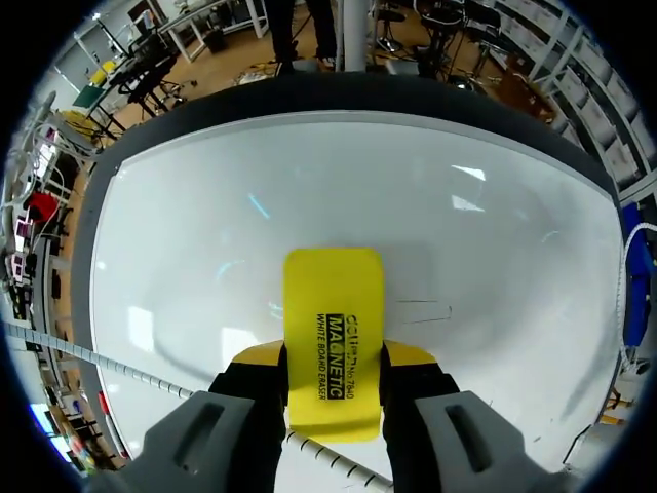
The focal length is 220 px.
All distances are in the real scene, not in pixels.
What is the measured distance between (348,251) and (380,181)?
0.228 ft

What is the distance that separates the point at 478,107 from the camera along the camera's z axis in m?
0.153

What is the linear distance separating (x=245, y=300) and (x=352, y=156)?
0.407ft

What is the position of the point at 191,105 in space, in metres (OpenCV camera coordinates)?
(-0.179, -0.184, 0.181)

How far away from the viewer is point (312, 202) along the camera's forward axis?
14.1 cm

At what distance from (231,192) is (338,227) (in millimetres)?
86

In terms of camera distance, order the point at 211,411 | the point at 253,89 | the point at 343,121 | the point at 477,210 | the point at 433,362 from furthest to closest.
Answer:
the point at 253,89 → the point at 343,121 → the point at 477,210 → the point at 433,362 → the point at 211,411

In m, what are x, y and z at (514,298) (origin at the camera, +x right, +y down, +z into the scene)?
(0.136, 0.035, 0.118)

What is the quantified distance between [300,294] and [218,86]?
2044mm

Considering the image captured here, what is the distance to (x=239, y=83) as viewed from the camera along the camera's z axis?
119.2 centimetres

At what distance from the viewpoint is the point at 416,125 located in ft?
0.487

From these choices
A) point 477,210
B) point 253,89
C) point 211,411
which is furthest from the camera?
point 253,89

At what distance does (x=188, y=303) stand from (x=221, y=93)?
23.0cm

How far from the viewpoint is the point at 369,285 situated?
9.5 cm

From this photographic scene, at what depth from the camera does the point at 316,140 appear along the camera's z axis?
151mm

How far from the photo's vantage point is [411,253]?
13.0 cm

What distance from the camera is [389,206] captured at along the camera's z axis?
5.39 inches

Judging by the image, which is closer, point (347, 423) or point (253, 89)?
point (347, 423)

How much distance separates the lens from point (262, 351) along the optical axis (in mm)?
84

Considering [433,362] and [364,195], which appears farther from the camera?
[364,195]

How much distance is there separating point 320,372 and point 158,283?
15.4 cm

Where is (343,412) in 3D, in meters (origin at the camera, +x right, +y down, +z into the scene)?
(0.005, 0.077, 0.083)

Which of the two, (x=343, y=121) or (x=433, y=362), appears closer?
(x=433, y=362)
